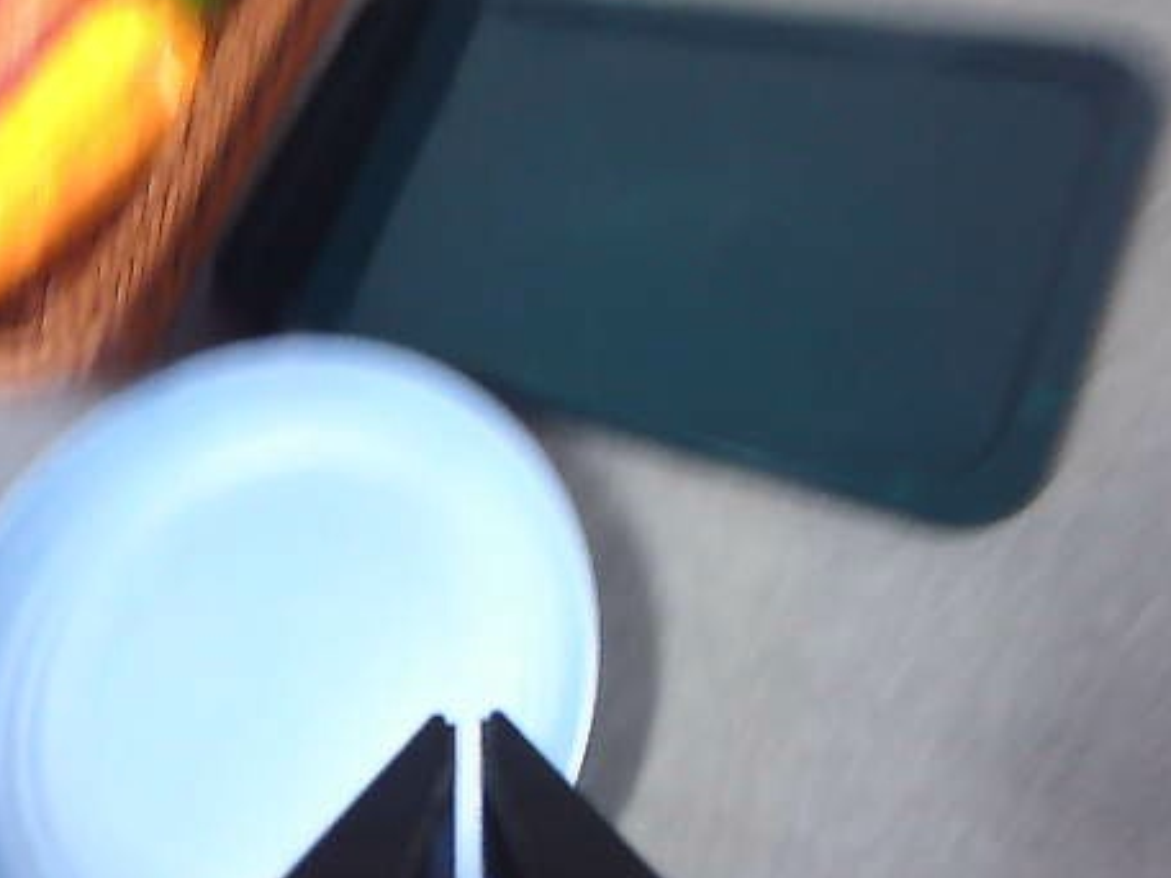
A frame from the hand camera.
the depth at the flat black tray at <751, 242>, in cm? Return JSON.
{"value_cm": 34.4}
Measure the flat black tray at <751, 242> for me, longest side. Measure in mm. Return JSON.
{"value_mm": 263}
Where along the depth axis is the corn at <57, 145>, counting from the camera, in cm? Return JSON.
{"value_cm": 38.1}
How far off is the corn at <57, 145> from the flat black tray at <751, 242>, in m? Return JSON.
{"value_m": 0.225}
